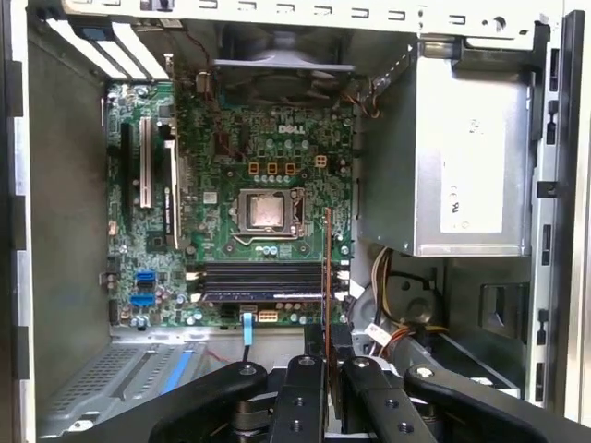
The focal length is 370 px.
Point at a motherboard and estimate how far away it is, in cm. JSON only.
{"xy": [223, 189], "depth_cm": 36.8}
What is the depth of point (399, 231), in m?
0.267
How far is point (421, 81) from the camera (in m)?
0.234
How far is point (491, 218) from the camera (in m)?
0.242
